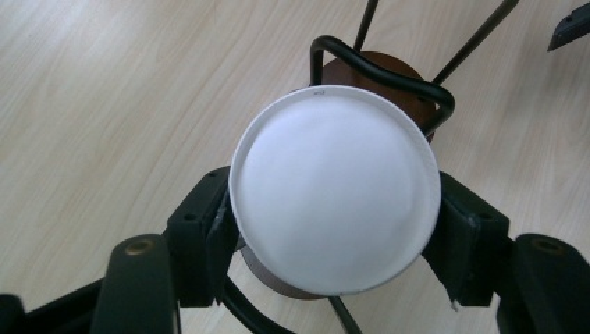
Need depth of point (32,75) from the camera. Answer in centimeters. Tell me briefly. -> In camera coordinates, point (32,75) has a depth of 26.3 centimeters.
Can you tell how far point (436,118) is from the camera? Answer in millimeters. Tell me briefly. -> From where the picture was taken, point (436,118) is about 138 millimeters away.
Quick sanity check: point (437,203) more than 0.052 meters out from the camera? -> yes
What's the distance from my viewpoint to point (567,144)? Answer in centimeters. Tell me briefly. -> Point (567,144) appears at a camera distance of 24.5 centimeters.
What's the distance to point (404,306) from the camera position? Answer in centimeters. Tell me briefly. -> From the lens, point (404,306) is about 21.8 centimeters away.
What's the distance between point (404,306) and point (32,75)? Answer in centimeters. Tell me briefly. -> Measured point to point, point (404,306) and point (32,75) are 36.3 centimeters apart.
